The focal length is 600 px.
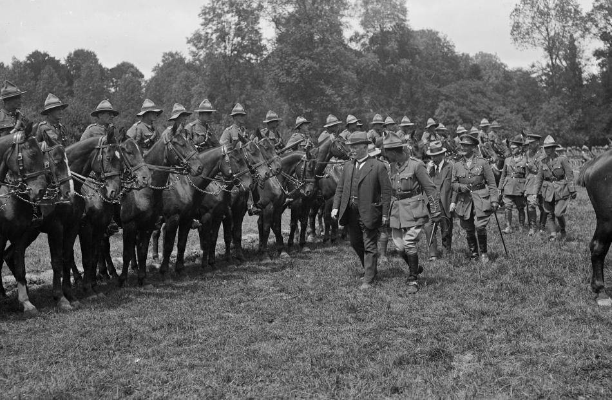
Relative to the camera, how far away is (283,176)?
1520cm

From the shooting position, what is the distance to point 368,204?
32.7 feet

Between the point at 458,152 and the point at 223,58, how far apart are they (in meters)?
39.7

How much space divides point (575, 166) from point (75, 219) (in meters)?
41.5

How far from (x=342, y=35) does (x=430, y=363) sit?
51672 mm

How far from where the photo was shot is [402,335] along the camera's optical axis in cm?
722

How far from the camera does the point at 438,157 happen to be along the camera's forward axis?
13.1 m

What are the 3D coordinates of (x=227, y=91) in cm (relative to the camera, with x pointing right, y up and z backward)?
(-670, 925, -5112)

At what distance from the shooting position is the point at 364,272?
11.2 meters

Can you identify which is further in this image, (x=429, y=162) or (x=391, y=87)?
(x=391, y=87)

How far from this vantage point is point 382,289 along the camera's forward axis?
31.9ft

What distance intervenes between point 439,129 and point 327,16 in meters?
35.6

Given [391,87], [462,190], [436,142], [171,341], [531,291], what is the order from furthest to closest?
[391,87]
[436,142]
[462,190]
[531,291]
[171,341]

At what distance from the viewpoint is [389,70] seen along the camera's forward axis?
62.8 m

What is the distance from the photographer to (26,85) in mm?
64625

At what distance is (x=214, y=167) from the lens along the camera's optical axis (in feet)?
40.9

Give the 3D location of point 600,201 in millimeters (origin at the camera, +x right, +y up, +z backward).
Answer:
(4246, -28, -8688)

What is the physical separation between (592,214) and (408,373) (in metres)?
15.5

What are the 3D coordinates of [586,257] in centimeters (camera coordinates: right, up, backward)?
(531, -109, -1139)

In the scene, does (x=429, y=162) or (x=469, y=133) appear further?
(x=469, y=133)

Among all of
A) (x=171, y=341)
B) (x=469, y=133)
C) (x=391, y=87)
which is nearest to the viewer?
(x=171, y=341)

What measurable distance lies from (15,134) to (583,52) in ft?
196

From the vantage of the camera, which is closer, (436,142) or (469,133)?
(436,142)
